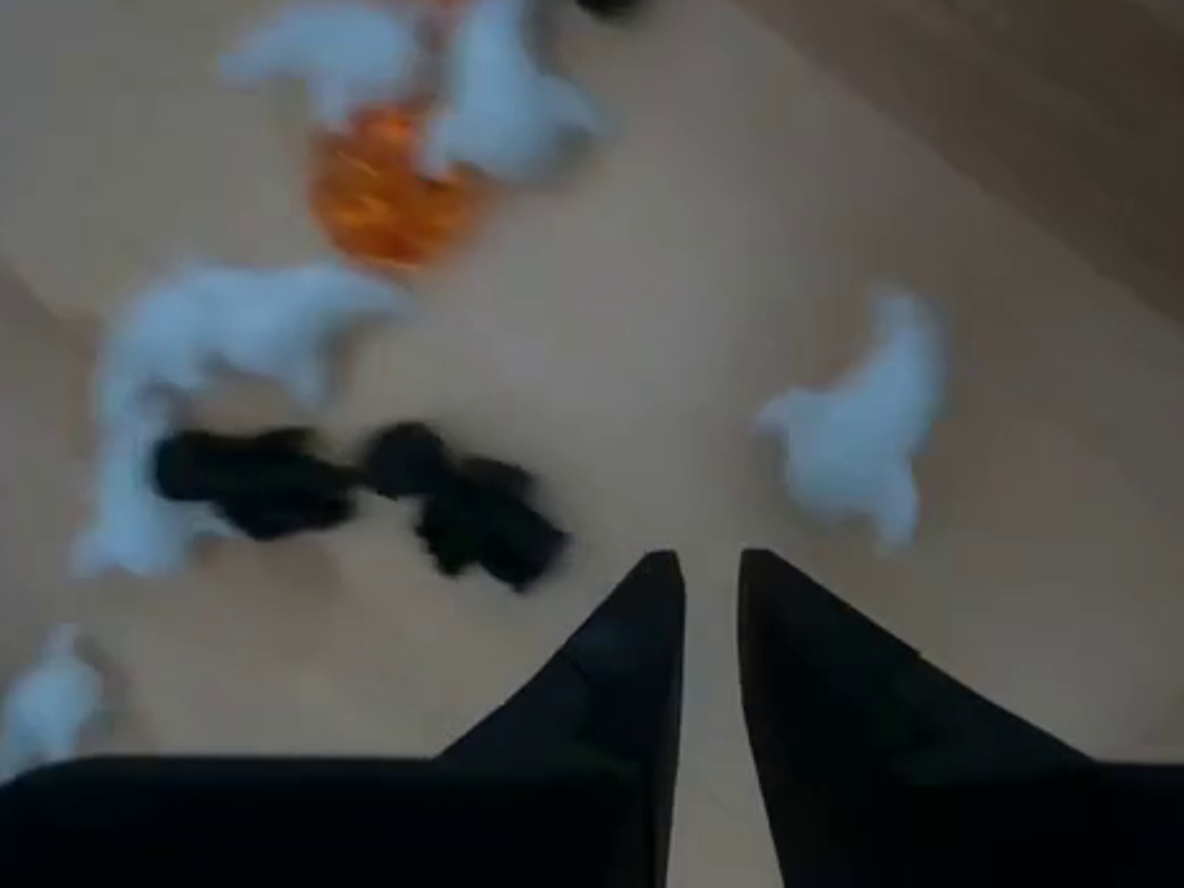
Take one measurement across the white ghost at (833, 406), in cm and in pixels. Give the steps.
True span: about 2.2 cm
Edge pixels: (774, 394), (929, 426)
Span in the image = sqrt((929 - 774)^2 + (426 - 394)^2) = 158 px
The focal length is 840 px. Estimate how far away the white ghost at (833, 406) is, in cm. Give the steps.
Depth = focal length * true span / span in the image = 840 * 2.2 / 158 = 11.7 cm
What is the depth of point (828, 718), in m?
0.072
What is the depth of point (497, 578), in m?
0.130
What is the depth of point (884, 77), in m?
0.113
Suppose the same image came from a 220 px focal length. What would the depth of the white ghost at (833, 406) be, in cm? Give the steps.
Depth = focal length * true span / span in the image = 220 * 2.2 / 158 = 3.1 cm
